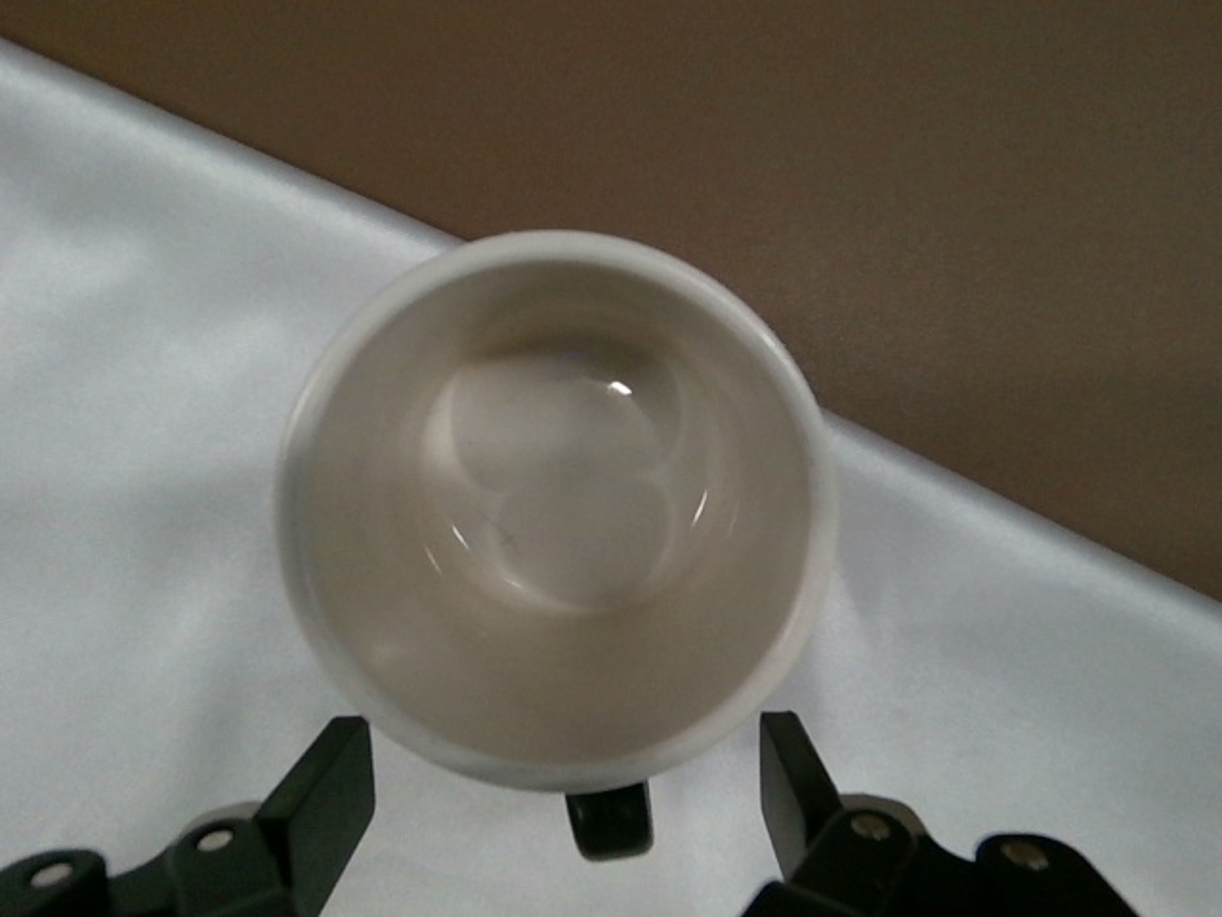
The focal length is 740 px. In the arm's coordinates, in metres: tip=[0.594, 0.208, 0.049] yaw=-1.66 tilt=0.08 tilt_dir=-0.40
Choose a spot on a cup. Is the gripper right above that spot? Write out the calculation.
Cup: pixel (558, 495)
Going straight down, the gripper lands at: (566, 730)
Error right in the image: about -0.003 m
Error up in the image: about 0.048 m
Image right, in the arm's axes = (cos(yaw), sin(yaw)) = (cos(-1.66), sin(-1.66)) = (-0.089, -0.996)
Image up, in the arm's axes = (-sin(yaw), cos(yaw)) = (0.996, -0.089)
Move = error right * image right + error up * image up = -0.003 * (-0.089, -0.996) + 0.048 * (0.996, -0.089) = (0.048, -0.001) m
New position = tip + move = (0.594, 0.208) + (0.048, -0.001) = (0.642, 0.207) m
Distance to move = sqrt(0.048^2 + (-0.001)^2) = 0.048 m
Lined up (within 0.02 m)? 0.048 >= 0.02, so no
